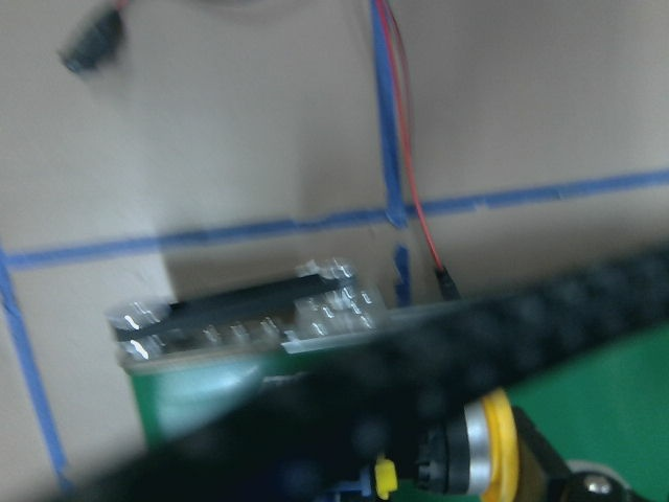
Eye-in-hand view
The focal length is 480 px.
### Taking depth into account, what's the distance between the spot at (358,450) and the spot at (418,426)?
24 mm

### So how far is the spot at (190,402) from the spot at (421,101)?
206 mm

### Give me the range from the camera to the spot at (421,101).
281 mm

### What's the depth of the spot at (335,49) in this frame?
270 mm

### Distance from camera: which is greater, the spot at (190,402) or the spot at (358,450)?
The spot at (190,402)

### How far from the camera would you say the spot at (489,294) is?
316 mm

